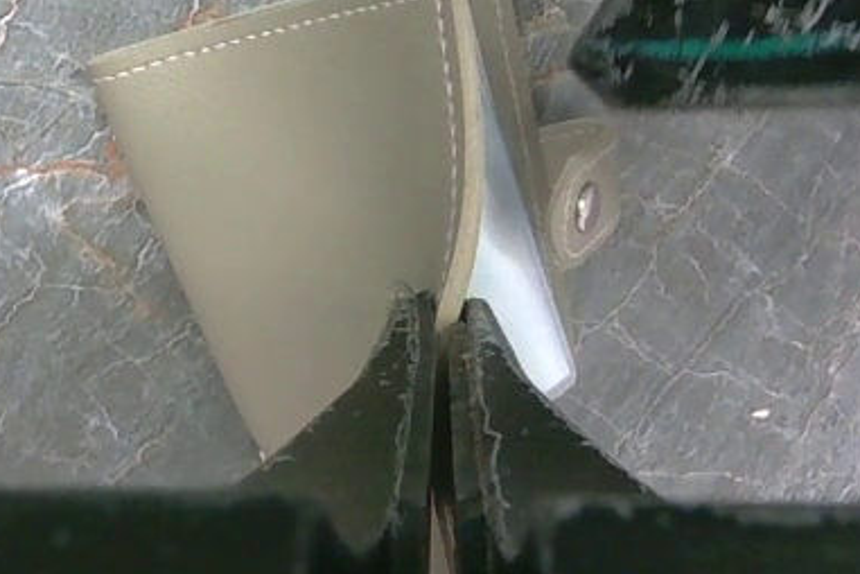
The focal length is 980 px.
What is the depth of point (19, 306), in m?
0.19
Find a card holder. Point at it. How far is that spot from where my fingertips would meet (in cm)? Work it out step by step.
Where the fingertips would meet: at (424, 256), depth ≈ 15.0 cm
Card holder: at (396, 80), depth ≈ 16.2 cm
Forward = object depth − fingertip depth = 16.2 − 15.0 = 1.2 cm
Right of the fingertips ≈ -0.5 cm
Down from the fingertips ≈ -2.8 cm
Distance = √(forward² + right² + down²) = √(1.2² + (-0.5)² + (-2.8)²) = 3.1 cm
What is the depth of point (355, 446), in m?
0.07
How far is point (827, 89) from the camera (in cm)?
12.8
